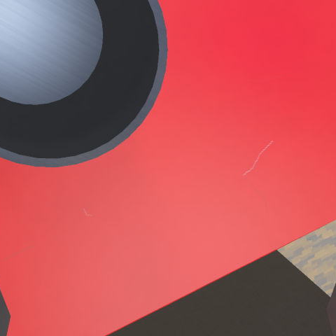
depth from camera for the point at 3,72 26.6 cm
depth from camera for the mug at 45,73 27.2 cm
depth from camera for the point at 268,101 31.7 cm
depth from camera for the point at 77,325 32.1 cm
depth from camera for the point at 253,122 31.7 cm
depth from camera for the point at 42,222 29.7 cm
